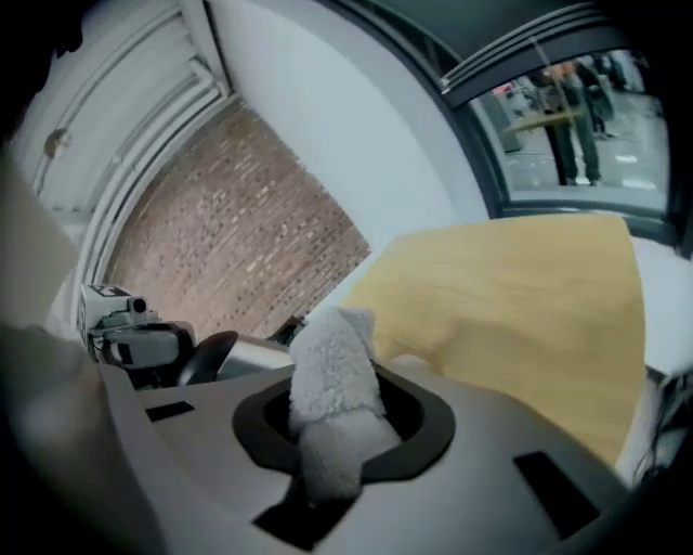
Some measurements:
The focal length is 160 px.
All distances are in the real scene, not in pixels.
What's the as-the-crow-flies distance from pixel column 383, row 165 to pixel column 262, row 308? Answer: About 1.565 meters
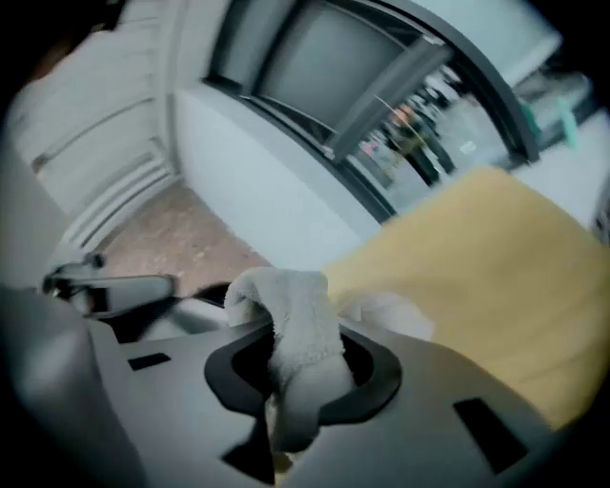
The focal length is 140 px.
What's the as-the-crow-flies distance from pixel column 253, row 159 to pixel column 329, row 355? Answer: About 0.907 meters
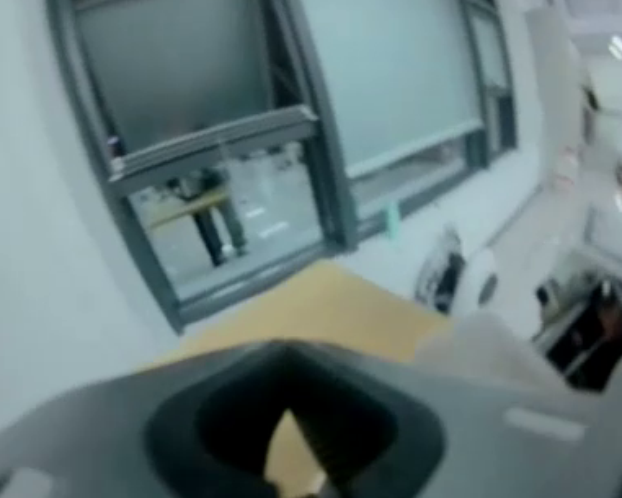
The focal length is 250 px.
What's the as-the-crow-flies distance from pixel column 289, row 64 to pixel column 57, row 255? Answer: About 1.073 meters
